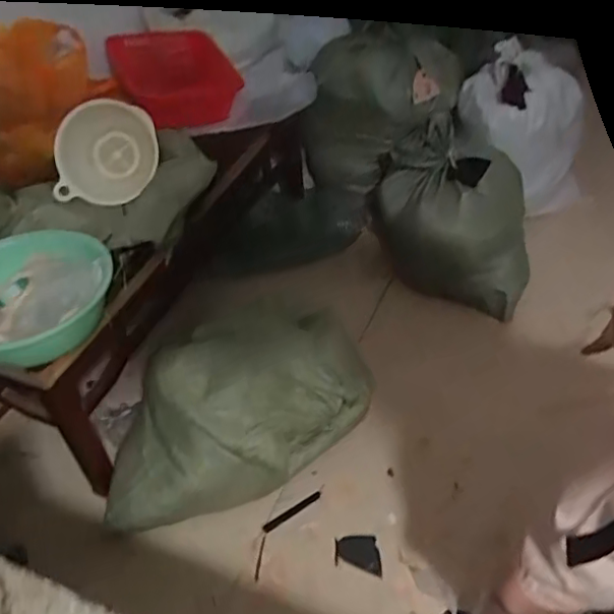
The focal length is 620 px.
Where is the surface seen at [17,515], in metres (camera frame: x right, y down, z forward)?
(-0.648, 0.468, 1.397)

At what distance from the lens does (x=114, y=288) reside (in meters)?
1.257

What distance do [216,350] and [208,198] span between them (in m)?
0.352

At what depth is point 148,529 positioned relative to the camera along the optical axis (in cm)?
138.1

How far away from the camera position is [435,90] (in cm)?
192.0

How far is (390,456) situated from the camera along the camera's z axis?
1.534m

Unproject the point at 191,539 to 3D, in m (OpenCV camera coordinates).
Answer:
(-0.256, 0.516, 1.386)

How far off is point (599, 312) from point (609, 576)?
1249 mm

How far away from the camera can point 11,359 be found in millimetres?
1065

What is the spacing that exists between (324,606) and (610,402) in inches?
33.62

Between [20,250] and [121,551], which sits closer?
[20,250]

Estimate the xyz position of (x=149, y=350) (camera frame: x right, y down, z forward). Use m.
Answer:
(-0.438, 0.121, 1.740)

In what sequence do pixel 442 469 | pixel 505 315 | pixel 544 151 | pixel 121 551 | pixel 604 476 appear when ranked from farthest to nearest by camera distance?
pixel 544 151, pixel 505 315, pixel 442 469, pixel 121 551, pixel 604 476

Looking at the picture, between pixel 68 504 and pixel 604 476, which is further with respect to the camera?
pixel 68 504

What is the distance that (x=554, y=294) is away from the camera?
1.777 metres

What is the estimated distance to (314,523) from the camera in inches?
55.67

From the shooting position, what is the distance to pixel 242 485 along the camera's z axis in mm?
1391

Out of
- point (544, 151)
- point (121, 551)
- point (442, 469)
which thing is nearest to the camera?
point (121, 551)

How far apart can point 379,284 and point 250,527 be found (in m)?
0.881

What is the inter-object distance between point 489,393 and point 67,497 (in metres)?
1.076

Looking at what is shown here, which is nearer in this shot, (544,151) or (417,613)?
(417,613)

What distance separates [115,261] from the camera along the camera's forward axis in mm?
1268

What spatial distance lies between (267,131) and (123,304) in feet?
2.262
